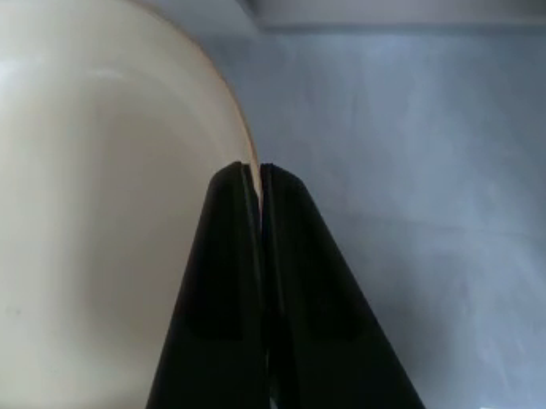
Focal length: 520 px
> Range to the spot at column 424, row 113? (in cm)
75 cm
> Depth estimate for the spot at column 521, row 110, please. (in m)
0.72 m
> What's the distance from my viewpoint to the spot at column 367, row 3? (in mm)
662 mm
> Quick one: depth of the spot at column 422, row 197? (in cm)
74 cm
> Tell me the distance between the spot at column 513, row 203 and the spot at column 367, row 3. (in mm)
321 mm
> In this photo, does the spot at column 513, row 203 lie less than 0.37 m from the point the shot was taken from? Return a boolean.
false
